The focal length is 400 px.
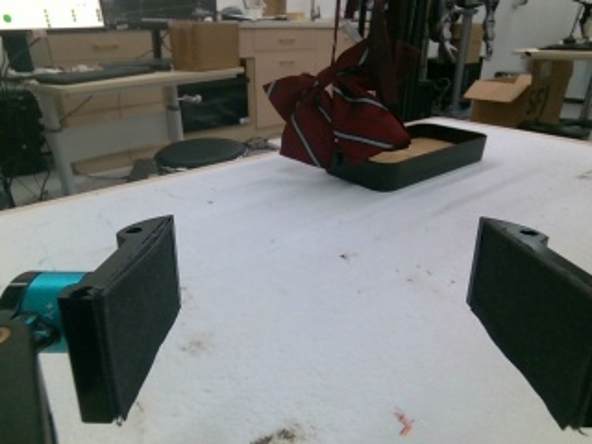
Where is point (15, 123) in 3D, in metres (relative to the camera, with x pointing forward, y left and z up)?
(2.095, 1.503, 0.531)

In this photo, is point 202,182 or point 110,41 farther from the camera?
point 110,41

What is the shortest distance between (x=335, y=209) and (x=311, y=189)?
0.176 ft

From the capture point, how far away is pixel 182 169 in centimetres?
123.5

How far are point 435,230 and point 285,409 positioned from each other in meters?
0.21

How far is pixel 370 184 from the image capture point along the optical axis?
1.349 feet

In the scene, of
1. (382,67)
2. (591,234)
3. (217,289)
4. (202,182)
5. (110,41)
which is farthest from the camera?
(110,41)

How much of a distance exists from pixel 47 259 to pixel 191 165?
3.193 ft

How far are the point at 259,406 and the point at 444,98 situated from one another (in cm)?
377.1

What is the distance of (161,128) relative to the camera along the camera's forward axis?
6.514ft

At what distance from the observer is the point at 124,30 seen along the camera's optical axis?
2.19 metres

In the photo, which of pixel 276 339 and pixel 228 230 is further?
pixel 228 230

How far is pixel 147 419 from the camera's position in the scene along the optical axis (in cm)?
16.8

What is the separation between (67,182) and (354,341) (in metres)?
1.76

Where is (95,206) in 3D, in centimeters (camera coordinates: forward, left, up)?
(37.4, 19.0, 1.5)

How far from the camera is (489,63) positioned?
3632 mm

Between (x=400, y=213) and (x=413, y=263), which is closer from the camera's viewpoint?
(x=413, y=263)

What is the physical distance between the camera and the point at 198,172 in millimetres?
457

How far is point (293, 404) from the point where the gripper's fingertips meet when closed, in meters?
0.10

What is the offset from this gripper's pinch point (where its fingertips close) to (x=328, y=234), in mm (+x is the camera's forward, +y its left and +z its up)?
(210, -19, -2)

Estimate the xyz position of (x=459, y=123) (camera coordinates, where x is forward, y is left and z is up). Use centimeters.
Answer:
(70.6, -28.5, 17.3)

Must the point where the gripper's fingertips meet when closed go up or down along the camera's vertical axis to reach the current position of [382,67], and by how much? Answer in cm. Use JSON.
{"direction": "up", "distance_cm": 15.5}

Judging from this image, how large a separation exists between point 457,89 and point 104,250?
3.59 metres

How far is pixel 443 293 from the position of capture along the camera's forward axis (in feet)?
0.83

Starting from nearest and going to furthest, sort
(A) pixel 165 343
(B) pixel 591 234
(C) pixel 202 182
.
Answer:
1. (A) pixel 165 343
2. (B) pixel 591 234
3. (C) pixel 202 182

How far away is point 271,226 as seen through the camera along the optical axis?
0.34 m

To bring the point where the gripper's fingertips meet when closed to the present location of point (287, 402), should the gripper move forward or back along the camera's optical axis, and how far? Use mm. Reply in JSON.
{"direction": "forward", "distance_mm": 63}
